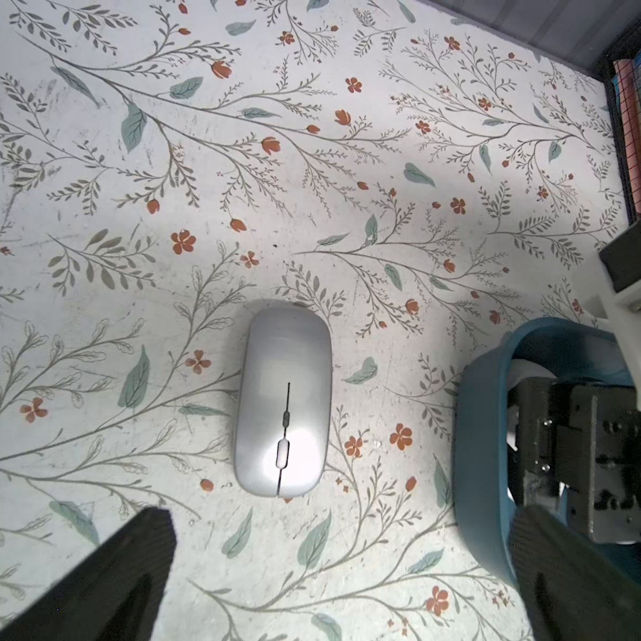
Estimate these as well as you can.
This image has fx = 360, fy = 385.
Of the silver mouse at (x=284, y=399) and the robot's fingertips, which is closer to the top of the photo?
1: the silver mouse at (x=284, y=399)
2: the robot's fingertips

1

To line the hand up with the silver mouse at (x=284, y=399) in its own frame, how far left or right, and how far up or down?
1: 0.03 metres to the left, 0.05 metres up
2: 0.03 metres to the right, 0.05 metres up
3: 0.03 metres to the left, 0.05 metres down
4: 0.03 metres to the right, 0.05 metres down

3

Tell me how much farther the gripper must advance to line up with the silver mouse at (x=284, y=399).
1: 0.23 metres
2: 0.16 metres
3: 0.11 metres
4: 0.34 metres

3

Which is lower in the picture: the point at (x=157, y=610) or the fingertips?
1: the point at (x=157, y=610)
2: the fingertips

1

